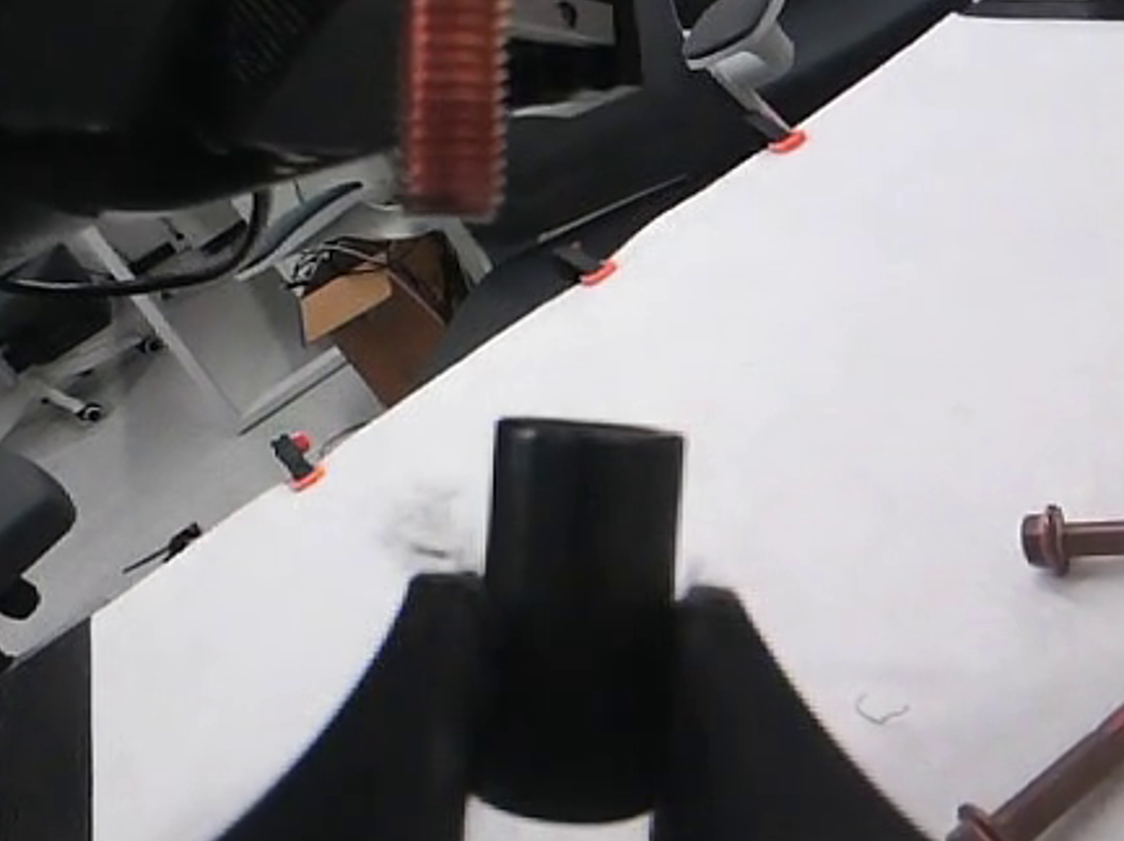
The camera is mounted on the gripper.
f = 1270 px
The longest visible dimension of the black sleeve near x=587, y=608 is 3.3 cm.
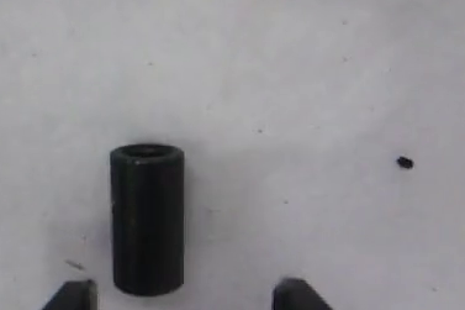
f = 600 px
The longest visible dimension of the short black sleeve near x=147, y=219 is 3.8 cm.
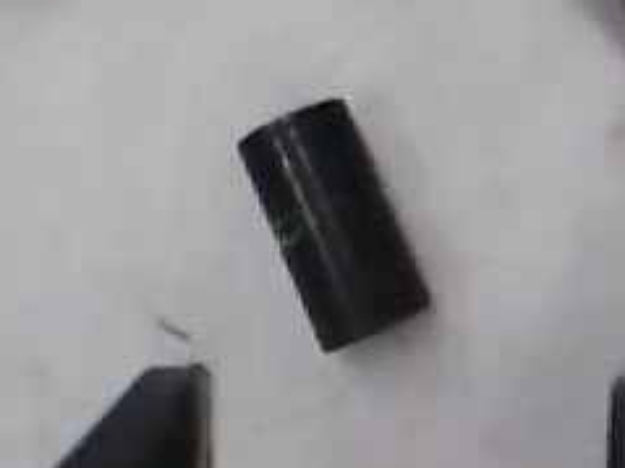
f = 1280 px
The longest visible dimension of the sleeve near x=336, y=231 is 3.5 cm.
